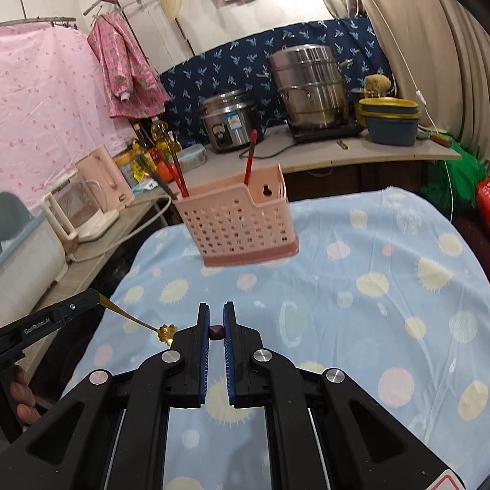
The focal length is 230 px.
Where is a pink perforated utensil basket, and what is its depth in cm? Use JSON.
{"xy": [235, 223], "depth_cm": 37.6}
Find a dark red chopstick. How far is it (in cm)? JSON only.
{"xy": [254, 140], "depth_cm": 33.6}
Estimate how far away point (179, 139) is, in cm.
128.4
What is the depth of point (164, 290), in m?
0.443
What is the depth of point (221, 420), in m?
0.220
